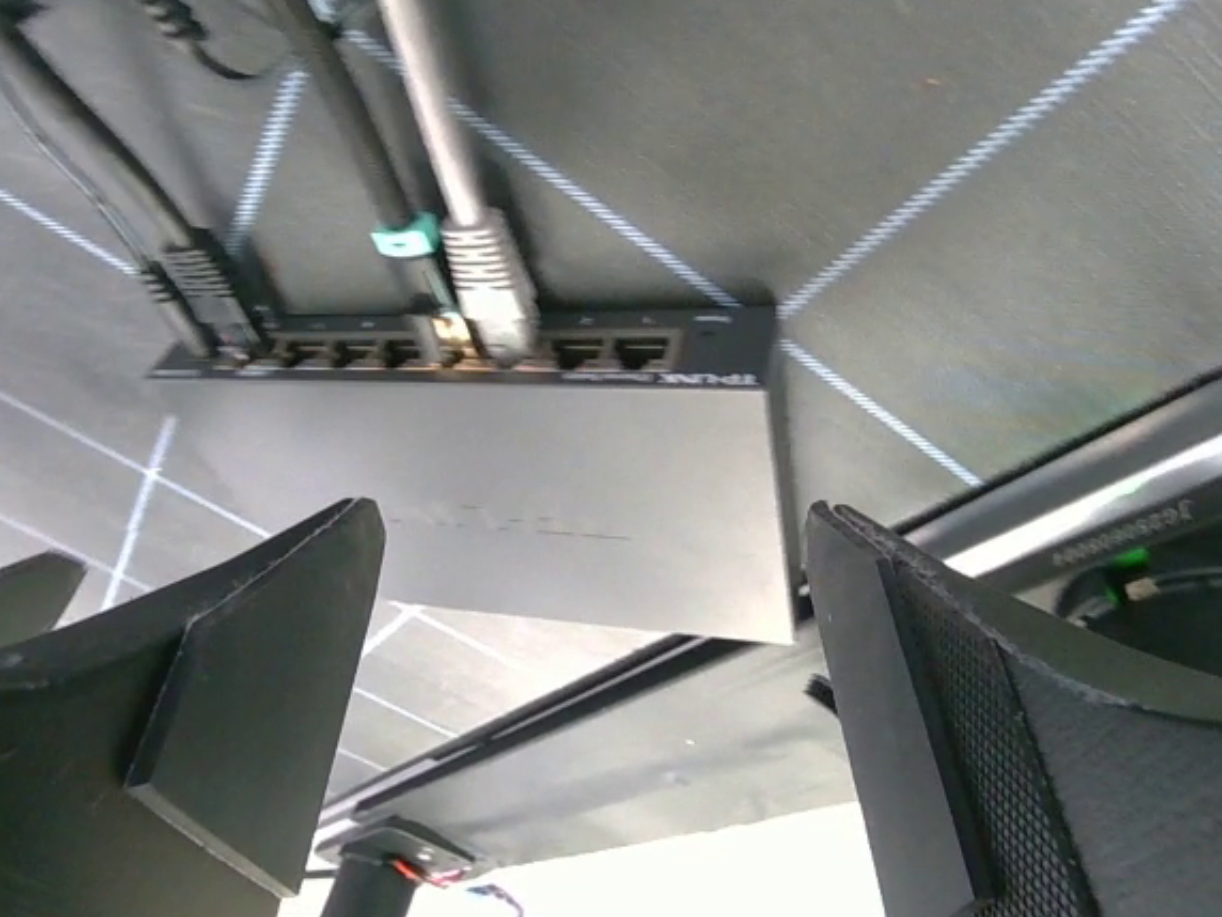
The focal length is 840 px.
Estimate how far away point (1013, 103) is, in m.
0.137
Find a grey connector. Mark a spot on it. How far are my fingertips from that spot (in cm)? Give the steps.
Where the fingertips would meet: pixel (589, 517), depth ≈ 14.9 cm
Grey connector: pixel (496, 289), depth ≈ 17.4 cm
Forward = object depth - fingertip depth = 17.4 - 14.9 = 2.5 cm
Right of the fingertips ≈ -2.0 cm
Down from the fingertips ≈ -4.4 cm
Distance = √(forward² + right² + down²) = √(2.5² + (-2.0)² + (-4.4)²) = 5.4 cm
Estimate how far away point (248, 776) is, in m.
0.095
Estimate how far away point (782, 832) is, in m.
0.397
